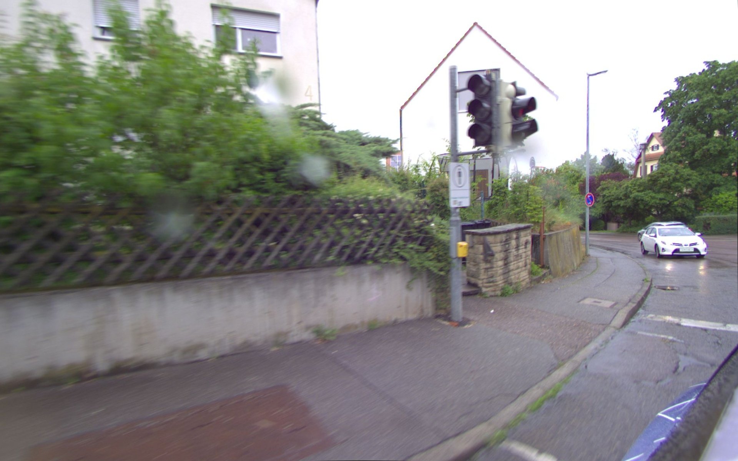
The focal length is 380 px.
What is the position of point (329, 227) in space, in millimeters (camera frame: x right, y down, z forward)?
(-464, 22, 5120)

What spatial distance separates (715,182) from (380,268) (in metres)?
45.0

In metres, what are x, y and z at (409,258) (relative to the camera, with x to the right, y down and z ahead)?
(0.59, 0.41, 5.01)

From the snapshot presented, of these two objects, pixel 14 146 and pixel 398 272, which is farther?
pixel 398 272

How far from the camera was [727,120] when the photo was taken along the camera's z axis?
33.5 m

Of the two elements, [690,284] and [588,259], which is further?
[588,259]

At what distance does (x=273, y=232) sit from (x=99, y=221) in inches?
60.6

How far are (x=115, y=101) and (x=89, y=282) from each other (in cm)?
148

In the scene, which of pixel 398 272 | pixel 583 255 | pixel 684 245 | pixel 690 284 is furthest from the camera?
pixel 684 245

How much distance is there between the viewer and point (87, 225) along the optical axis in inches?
122

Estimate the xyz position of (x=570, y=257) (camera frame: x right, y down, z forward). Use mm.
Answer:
(6183, 899, 11450)

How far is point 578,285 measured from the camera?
8.71 metres

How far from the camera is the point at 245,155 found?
4.40m

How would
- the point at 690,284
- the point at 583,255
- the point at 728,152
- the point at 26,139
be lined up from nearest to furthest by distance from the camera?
the point at 26,139
the point at 690,284
the point at 583,255
the point at 728,152

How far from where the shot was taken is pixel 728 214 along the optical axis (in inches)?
1252

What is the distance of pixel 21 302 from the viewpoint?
289cm

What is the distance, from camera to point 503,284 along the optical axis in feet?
24.2

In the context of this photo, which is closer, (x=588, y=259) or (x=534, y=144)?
(x=588, y=259)

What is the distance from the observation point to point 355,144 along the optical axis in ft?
31.3

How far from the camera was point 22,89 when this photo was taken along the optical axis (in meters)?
3.40

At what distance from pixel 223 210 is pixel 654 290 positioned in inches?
385

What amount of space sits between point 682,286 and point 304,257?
10498mm

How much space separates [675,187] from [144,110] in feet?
143
